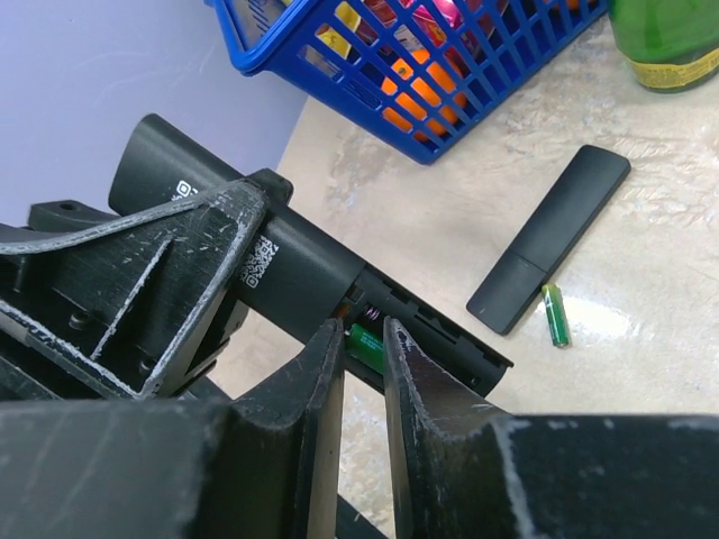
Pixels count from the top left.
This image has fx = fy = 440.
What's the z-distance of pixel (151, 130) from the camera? 14.5 centimeters
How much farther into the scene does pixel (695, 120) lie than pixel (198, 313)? 14.7 centimeters
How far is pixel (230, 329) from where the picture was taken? 18.7 centimeters
